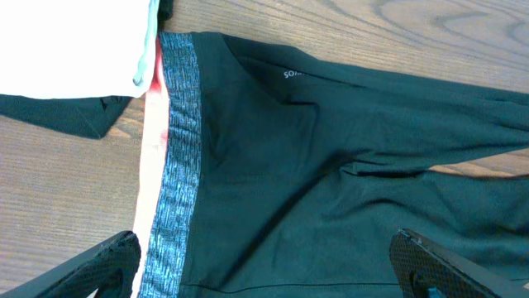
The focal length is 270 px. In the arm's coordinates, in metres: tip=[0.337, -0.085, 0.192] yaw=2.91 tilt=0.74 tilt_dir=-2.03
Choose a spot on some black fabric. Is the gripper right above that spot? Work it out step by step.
Black fabric: pixel (83, 117)
Where the gripper would land: (226, 229)
Gap right in the image: about -0.152 m
Gap up in the image: about 0.110 m
Image right, in the arm's axes = (cos(yaw), sin(yaw)) = (cos(2.91), sin(2.91)) = (-0.973, 0.230)
Image up, in the arm's axes = (-sin(yaw), cos(yaw)) = (-0.230, -0.973)
Move = gap right * image right + gap up * image up = -0.152 * (-0.973, 0.230) + 0.110 * (-0.230, -0.973) = (0.123, -0.142) m
New position = tip + move = (0.337, -0.085) + (0.123, -0.142) = (0.460, -0.227) m
Length of the move = sqrt(0.123^2 + (-0.142)^2) = 0.188 m
Lined up (within 0.02 m)? 0.188 >= 0.02, so no
